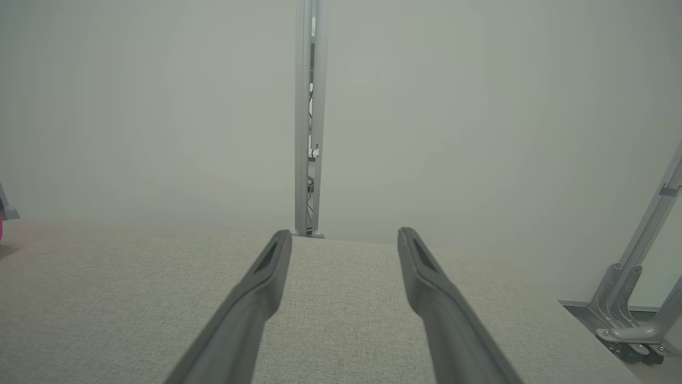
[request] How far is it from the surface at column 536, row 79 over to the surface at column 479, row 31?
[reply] 18.4 cm
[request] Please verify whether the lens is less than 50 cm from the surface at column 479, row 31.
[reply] No
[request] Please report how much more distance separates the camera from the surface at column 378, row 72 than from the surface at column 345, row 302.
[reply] 32.8 cm
